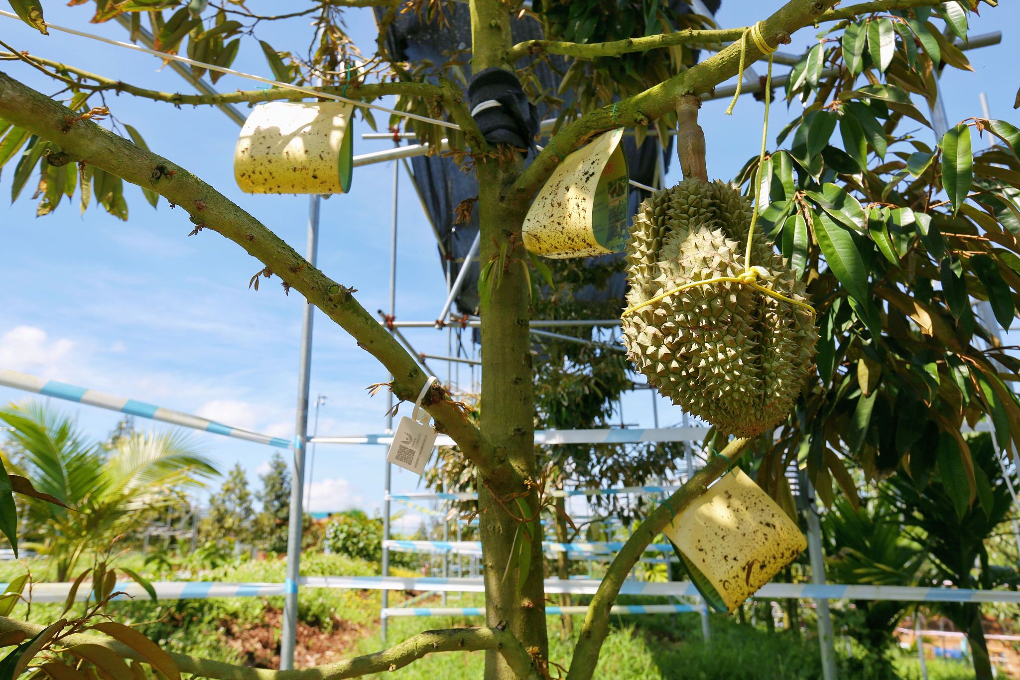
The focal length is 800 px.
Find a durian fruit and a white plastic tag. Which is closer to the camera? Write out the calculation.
Durian fruit: at (715, 321), depth ≈ 78.4 cm
White plastic tag: at (414, 437), depth ≈ 96.7 cm
Depths: 78.4 < 96.7
Answer: durian fruit
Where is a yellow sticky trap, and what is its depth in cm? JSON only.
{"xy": [734, 540], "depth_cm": 101.6}
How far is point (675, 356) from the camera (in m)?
0.803
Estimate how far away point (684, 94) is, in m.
0.912
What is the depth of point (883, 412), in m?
1.265
